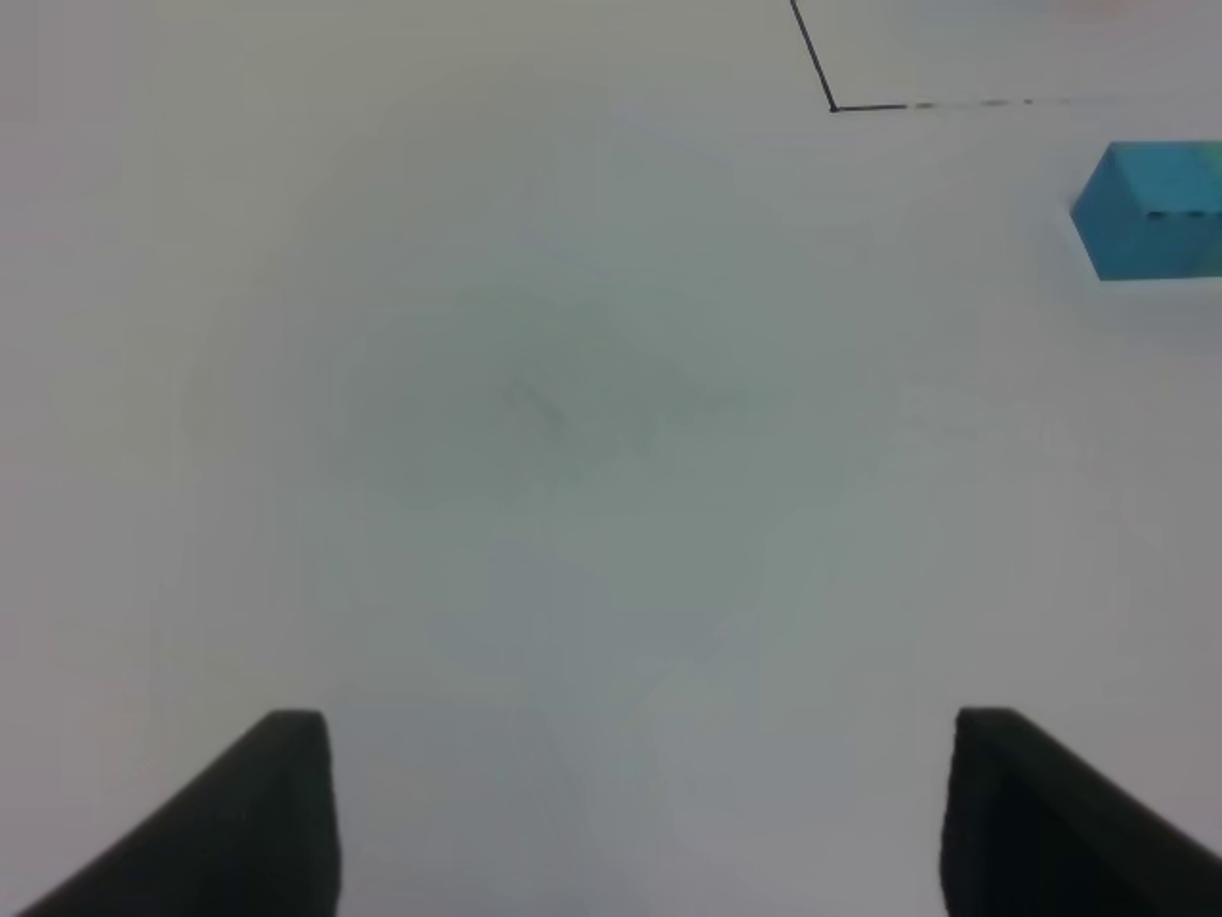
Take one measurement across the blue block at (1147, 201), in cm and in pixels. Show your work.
Real span ≈ 5.3 cm
Edge pixels: (1147, 144), (1147, 277)
Apparent span = 277 - 144 = 133 px
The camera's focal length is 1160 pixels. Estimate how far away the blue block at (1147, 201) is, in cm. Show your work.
Distance = focal length · real span / apparent span = 1160 · 5.3 / 133 = 46.2 cm
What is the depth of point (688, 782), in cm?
35.3
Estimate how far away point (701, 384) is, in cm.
43.7
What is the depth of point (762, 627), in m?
0.383
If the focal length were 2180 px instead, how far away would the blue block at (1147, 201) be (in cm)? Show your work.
Distance = focal length · real span / apparent span = 2180 · 5.3 / 133 = 86.9 cm
